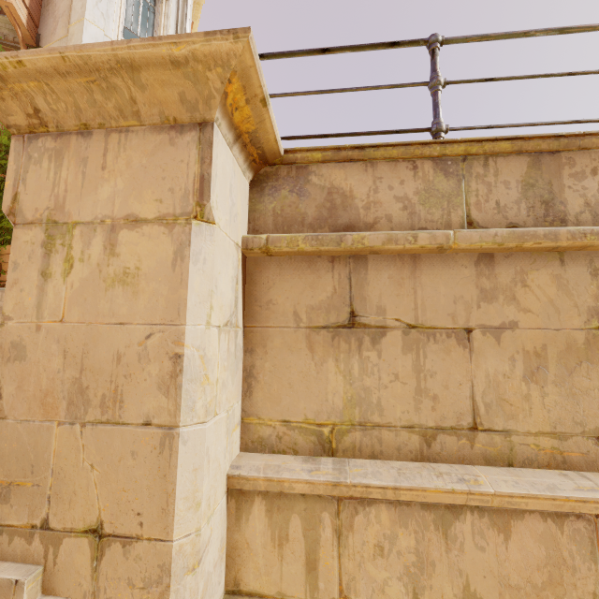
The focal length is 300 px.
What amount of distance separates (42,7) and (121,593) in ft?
53.9

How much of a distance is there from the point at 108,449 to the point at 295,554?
3.80ft

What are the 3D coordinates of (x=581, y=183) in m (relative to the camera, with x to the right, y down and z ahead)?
(1.82, -0.74, 1.93)

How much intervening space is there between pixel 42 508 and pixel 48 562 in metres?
0.23

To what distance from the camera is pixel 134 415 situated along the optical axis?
1392 mm

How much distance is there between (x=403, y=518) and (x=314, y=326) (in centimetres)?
117

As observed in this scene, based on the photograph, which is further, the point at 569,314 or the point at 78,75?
the point at 569,314

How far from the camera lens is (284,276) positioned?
207cm

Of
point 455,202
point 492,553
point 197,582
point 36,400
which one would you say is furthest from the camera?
point 455,202

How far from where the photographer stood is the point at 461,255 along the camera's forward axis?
1956 mm

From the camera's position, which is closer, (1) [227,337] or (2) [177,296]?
(2) [177,296]

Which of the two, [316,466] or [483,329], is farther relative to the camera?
[483,329]

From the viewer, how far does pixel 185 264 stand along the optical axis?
146cm

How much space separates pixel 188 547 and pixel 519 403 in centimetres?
195

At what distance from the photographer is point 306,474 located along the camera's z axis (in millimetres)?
1688

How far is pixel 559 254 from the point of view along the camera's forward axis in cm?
189

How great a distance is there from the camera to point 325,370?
6.43ft

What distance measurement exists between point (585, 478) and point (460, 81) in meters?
2.66

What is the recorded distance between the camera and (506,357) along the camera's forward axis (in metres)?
1.85

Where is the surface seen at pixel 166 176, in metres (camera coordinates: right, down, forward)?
(-0.68, -0.63, 1.53)

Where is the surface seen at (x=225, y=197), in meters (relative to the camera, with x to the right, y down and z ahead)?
(-0.42, -0.57, 1.69)

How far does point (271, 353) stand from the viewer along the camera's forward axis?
6.60ft

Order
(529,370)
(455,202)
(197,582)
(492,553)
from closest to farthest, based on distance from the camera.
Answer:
(197,582)
(492,553)
(529,370)
(455,202)
